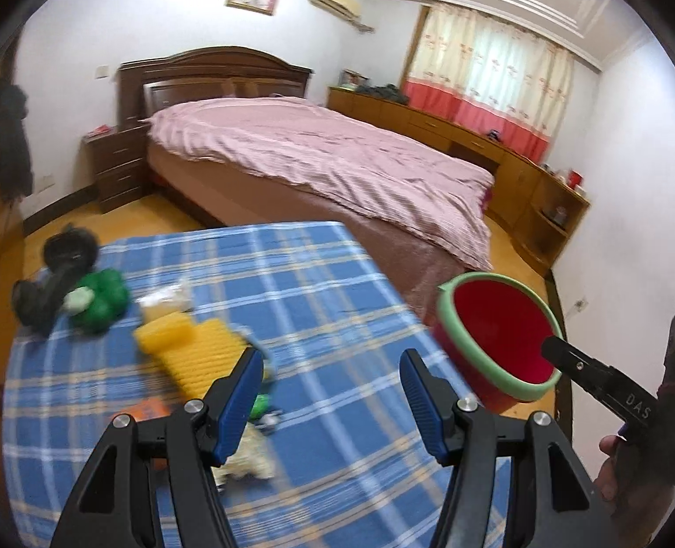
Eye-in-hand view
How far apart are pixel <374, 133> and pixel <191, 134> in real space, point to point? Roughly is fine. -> Approx. 1262 millimetres.
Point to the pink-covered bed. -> <320, 155>
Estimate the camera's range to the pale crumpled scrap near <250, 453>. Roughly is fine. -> Approx. 154 millimetres.
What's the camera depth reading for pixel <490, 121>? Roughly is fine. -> Approx. 2376 millimetres.
